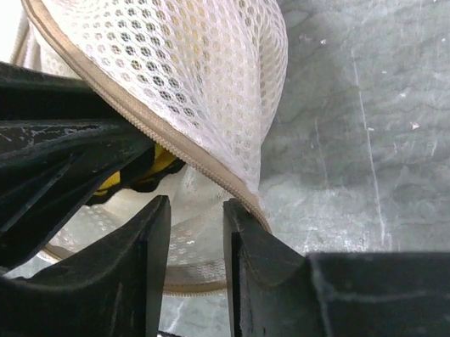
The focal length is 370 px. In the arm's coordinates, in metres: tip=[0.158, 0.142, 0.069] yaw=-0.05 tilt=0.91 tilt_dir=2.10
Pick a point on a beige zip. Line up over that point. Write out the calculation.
Beige zip: pixel (130, 107)
Going straight down, the gripper lands at: (268, 181)
Error right in the image ≈ 0.006 m, after correcting for the viewing angle (in raw pixels, the point is left of the landing spot)
Error up in the image ≈ 0.040 m
Image right, in the arm's axes = (cos(yaw), sin(yaw)) = (cos(-0.05), sin(-0.05)) = (0.999, -0.050)
Image up, in the arm's axes = (-sin(yaw), cos(yaw)) = (0.050, 0.999)
Move = error right × image right + error up × image up = 0.006 × (0.999, -0.050) + 0.040 × (0.050, 0.999) = (0.008, 0.040) m
New position = tip + move = (0.158, 0.142) + (0.008, 0.040) = (0.166, 0.182) m
Length of the move = √(0.008² + 0.040²) = 0.041 m
Lined up before the move (within 0.02 m)? 0.041 ≥ 0.02, so no
